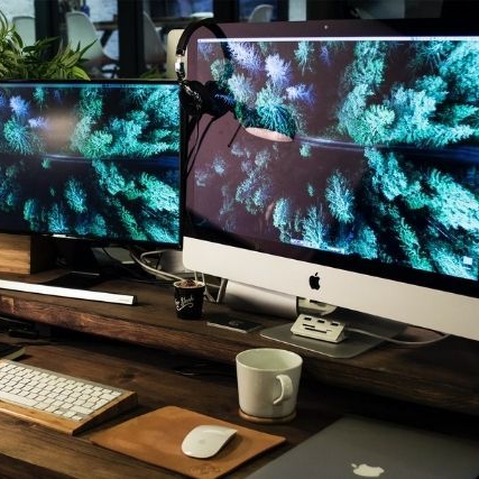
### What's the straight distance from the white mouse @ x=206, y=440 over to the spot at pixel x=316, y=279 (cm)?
32 centimetres.

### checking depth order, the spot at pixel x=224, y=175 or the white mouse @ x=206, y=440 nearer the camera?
The white mouse @ x=206, y=440.

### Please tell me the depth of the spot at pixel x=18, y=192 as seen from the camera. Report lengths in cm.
247 centimetres.

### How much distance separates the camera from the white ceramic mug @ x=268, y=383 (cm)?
196 centimetres.

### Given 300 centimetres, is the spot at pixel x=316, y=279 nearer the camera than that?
Yes.

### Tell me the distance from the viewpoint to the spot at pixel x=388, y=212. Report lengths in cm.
195 centimetres.

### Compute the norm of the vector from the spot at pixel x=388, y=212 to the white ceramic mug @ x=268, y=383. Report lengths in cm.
29 centimetres.

